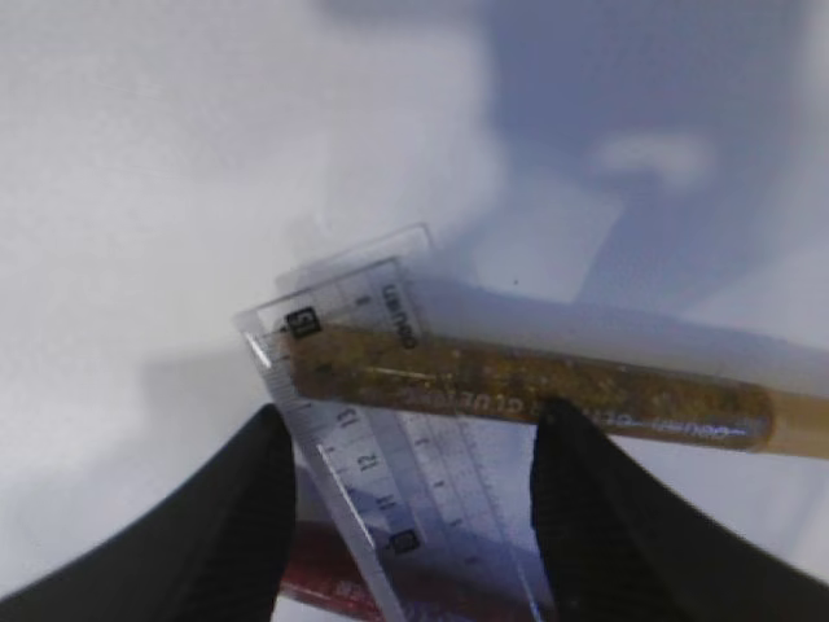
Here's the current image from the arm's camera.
(1) Does the gold glue pen at (430, 375) lie within 0.9 inches of the gripper's aim line?
Solution: Yep
(2) The gold glue pen at (430, 375) won't move. To reach it, does the ruler at (398, 476) go up or down in the image?
Solution: Up
